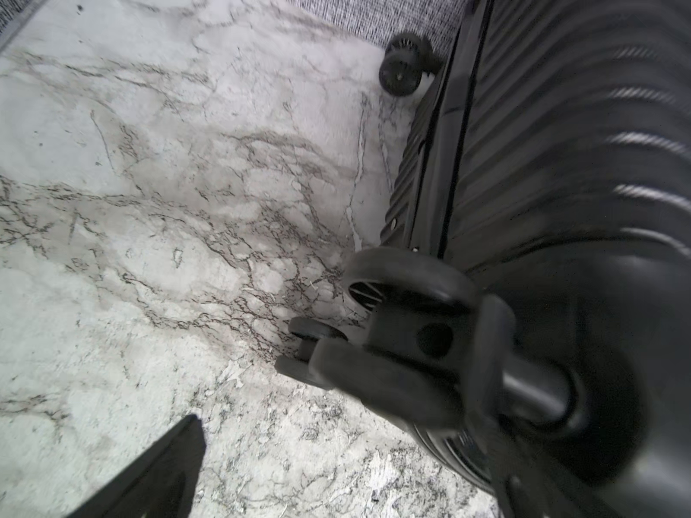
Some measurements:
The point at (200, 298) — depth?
0.246 m
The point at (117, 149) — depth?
0.260 m
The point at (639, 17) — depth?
0.128 m
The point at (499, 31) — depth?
0.199 m
